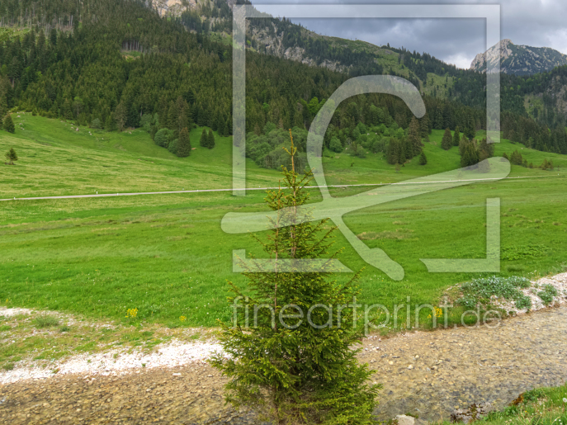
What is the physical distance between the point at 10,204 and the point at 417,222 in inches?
2331

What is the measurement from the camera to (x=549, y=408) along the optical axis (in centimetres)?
1118

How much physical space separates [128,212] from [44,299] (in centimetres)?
3736

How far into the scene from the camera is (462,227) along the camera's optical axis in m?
40.4

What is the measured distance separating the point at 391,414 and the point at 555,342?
9398mm

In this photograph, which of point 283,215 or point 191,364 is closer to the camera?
point 283,215

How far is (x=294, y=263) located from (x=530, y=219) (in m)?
42.9

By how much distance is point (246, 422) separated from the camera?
14.7m

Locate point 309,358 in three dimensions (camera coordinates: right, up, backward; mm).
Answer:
(907, -4053, -11775)

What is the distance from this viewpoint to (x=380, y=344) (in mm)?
19204

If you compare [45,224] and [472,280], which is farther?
[45,224]

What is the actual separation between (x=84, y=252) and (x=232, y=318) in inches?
842

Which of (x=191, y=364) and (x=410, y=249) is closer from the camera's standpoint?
(x=191, y=364)

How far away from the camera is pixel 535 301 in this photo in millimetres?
21691

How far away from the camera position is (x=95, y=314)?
2511 cm

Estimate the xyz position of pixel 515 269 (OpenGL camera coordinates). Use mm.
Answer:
(16395, -4092, -25752)

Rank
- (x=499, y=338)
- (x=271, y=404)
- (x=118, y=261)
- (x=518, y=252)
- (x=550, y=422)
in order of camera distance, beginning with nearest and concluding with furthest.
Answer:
(x=550, y=422)
(x=271, y=404)
(x=499, y=338)
(x=518, y=252)
(x=118, y=261)

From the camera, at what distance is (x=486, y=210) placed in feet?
160

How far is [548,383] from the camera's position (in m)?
13.9

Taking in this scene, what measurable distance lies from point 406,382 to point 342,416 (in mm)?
5661

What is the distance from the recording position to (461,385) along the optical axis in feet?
48.4

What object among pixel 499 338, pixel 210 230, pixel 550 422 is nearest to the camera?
pixel 550 422

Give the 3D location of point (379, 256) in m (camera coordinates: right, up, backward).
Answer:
(8.34, -3.63, -32.93)
